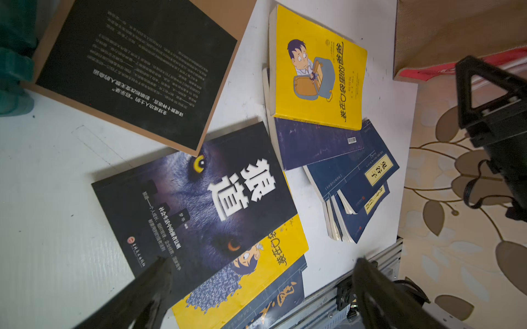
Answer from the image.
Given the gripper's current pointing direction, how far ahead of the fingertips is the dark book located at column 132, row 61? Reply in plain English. About 142 mm along the axis.
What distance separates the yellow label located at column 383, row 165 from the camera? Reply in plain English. The yellow label located at column 383, row 165 sits about 422 mm away.
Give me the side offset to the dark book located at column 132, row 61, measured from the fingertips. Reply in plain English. From here, 128 mm left.
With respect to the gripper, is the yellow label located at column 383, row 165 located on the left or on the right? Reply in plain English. My answer: right.
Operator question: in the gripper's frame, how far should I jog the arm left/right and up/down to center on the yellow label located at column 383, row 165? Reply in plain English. The sideways and vertical offset from the gripper's axis to the yellow label located at column 383, row 165 is 277 mm right and 105 mm down.
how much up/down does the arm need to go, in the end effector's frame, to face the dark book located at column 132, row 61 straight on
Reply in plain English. Looks like 91 mm up.
